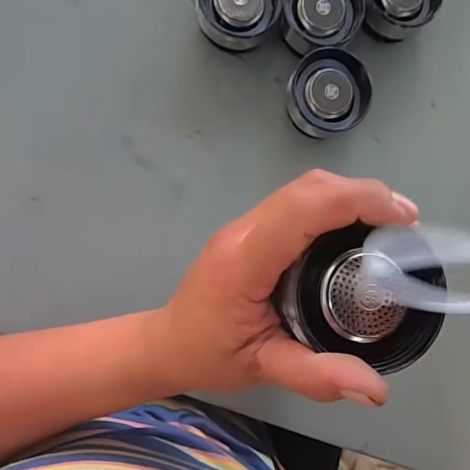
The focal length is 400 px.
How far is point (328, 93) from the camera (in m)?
0.332
